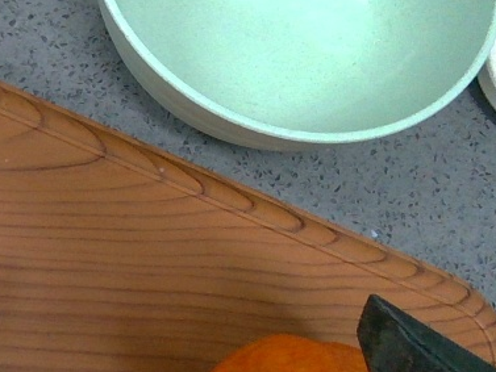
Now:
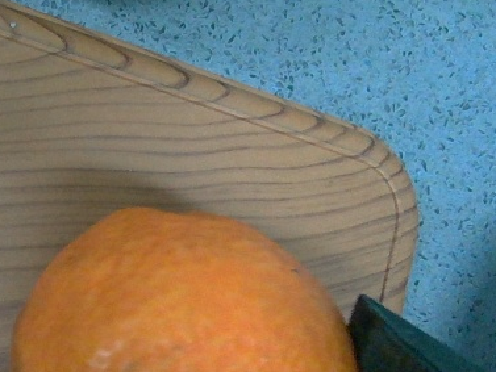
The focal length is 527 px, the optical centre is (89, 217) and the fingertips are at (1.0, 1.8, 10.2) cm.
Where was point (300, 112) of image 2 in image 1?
[402, 260]
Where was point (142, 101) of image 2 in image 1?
[264, 241]
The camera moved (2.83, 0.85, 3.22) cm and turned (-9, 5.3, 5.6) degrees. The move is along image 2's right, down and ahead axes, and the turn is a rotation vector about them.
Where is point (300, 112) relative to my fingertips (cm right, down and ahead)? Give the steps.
Match in image 1: (402, 260)
Lens distortion: small
Without the rotation = (402, 260) rotated by (9, -5.3, -5.6) degrees = (339, 150)
Disparity in x = 339 - 300 = 39 px
Pixels from centre = 339 - 89 = 250 px
Depth = (focal length * move right - pixels from centre * move ahead) / disparity = (527 * 2.83 - 250 * 3.22) / 39 = (1491.41 - 805) / 39 = 686.41 / 39 = 17.6 cm
Right of the camera = (x - centre x) * depth / focal length = (300 - 89) * 17.6 / 527 = 7.0 cm
Down from the camera = (y - centre y) * depth / focal length = (112 - 217) * 17.6 / 527 = -3.5 cm
Offset = (right, down, depth) - fingertips = (7.0, -3.5, 17.6) - (1.0, 1.8, 10.2) = (6.0, -5.3, 7.4) cm
Between the fingers? no
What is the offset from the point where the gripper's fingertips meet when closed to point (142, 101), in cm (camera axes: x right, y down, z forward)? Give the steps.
Match in image 1: (264, 241)
Lens distortion: small
Without the rotation = (264, 241) rotated by (9, -5.3, -5.6) degrees = (210, 144)
Disparity in x = 210 - 142 = 68 px
Pixels from centre = 210 - 89 = 121 px
Depth = (focal length * move right - pixels from centre * move ahead) / disparity = (527 * 2.83 - 121 * 3.22) / 68 = (1491.41 - 389.62) / 68 = 1101.79 / 68 = 16.2 cm
Right of the camera = (x - centre x) * depth / focal length = (142 - 89) * 16.2 / 527 = 1.6 cm
Down from the camera = (y - centre y) * depth / focal length = (101 - 217) * 16.2 / 527 = -3.6 cm
Offset = (right, down, depth) - fingertips = (1.6, -3.6, 16.2) - (1.0, 1.8, 10.2) = (0.6, -5.4, 6.0) cm
Between the fingers? no
